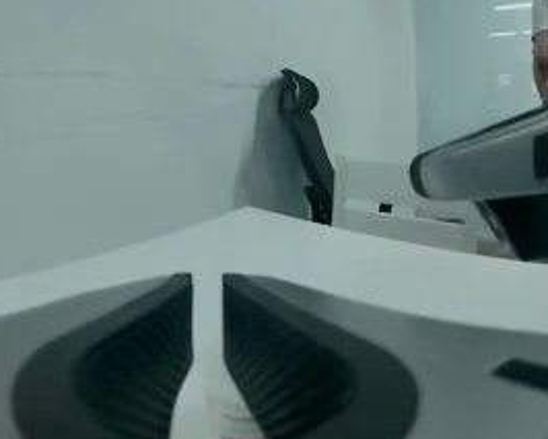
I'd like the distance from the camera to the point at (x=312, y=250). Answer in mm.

508 mm

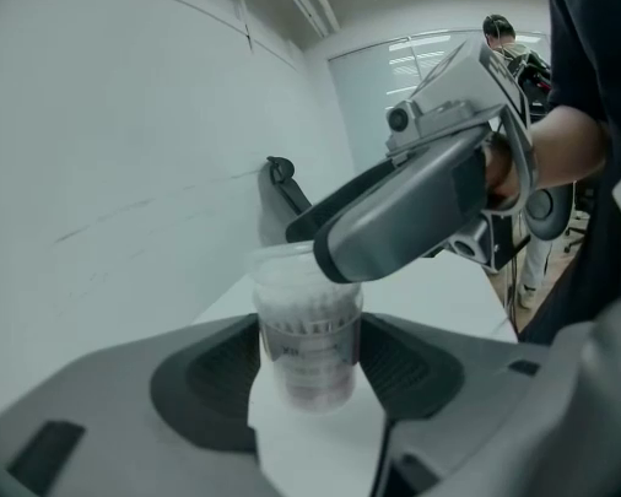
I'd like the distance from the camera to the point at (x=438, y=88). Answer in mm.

76 mm

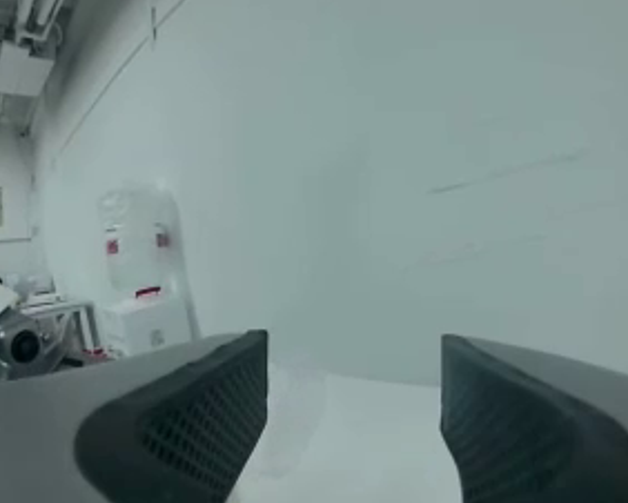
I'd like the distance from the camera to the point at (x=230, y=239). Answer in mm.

1156 mm

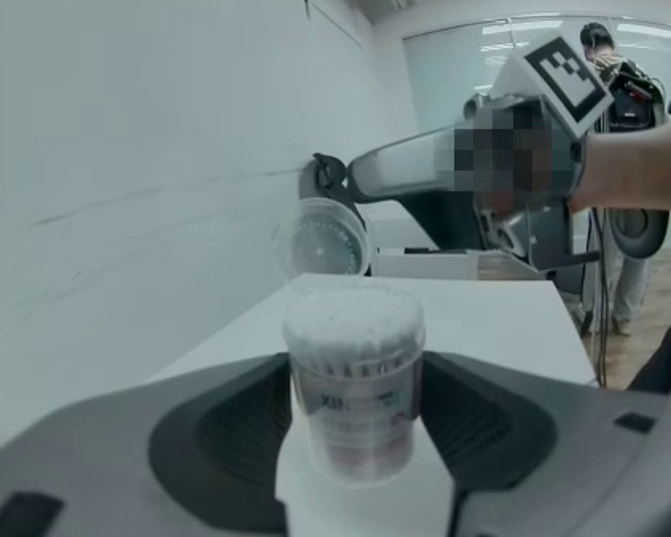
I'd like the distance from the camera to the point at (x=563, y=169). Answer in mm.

94 mm

